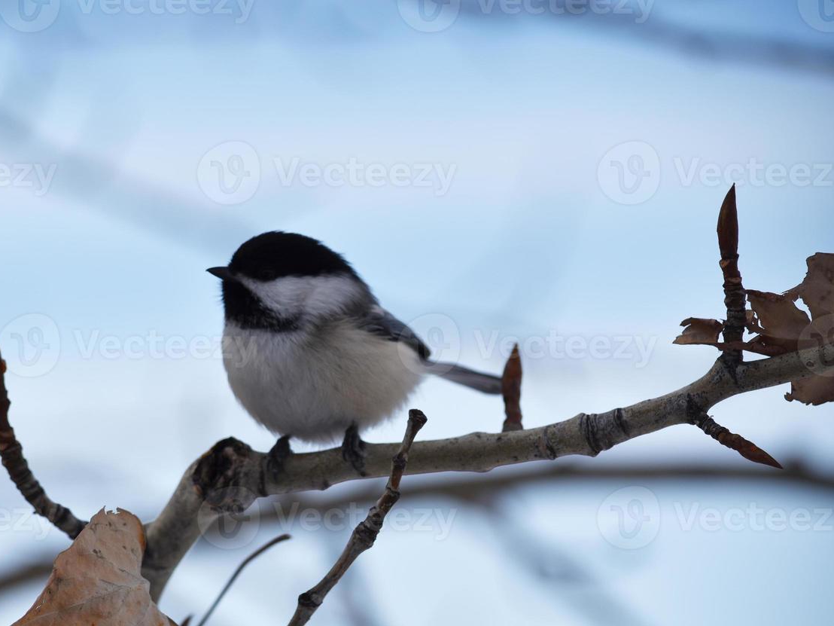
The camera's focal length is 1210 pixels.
Checking: how far is the black-capped chickadee near (x=318, y=346) from my camera right now? I need it in cm. No need to be exact. Write numbers in words.
Answer: forty-four centimetres
Give the 3D distance separating the black-capped chickadee near (x=318, y=346) and the bare branch near (x=16, y=450). I need it in cm. No need to be exact. Write numbers in words.
Answer: fourteen centimetres
Of pixel (x=117, y=564) and pixel (x=197, y=512), which has the smaller depth?
Answer: pixel (x=117, y=564)
What's the range from the camera to the bare branch near (x=16, y=450)? I need it in cm. No need to be exact. Write numbers in words.
Answer: thirty-three centimetres
